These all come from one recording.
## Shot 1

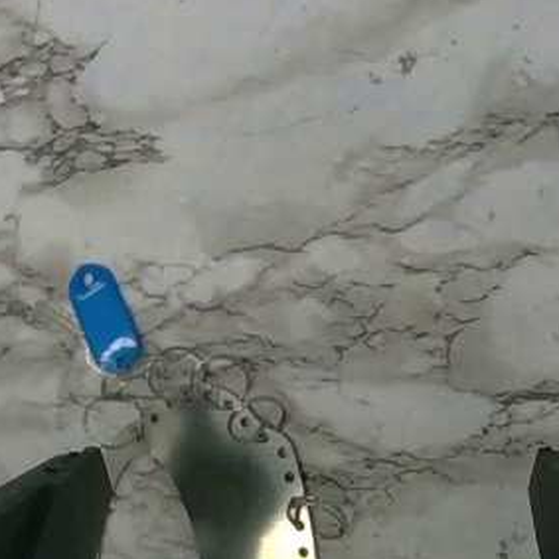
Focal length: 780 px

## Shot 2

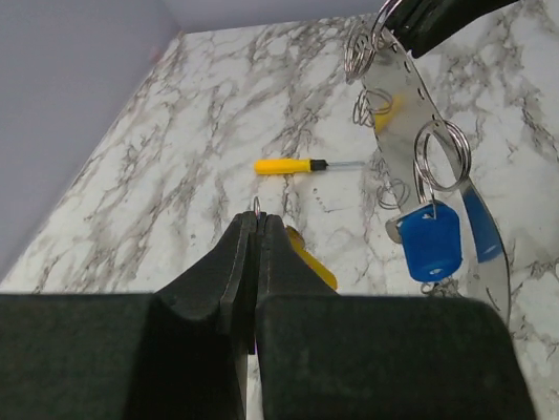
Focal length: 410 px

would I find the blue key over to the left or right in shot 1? left
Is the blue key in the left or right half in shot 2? right
